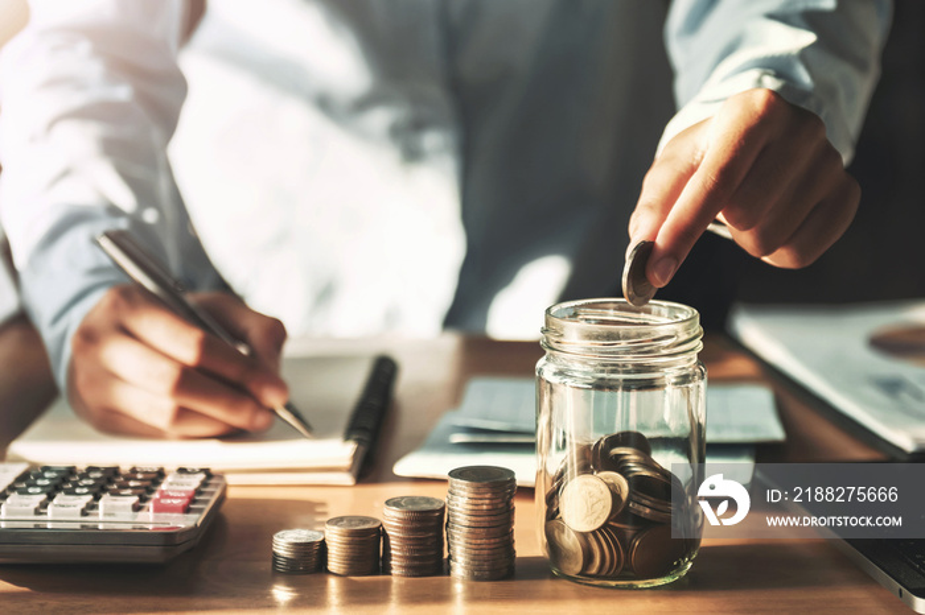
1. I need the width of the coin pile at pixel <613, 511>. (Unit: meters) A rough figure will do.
around 0.05 m
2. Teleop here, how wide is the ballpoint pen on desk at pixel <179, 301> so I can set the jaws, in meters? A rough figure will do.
around 0.01 m
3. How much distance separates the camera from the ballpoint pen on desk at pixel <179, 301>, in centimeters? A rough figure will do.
around 67 cm
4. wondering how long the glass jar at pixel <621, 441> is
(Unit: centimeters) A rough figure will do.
around 10 cm
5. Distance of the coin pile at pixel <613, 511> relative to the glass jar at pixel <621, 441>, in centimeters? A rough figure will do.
around 3 cm
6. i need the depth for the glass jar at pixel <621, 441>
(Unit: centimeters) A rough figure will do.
around 51 cm
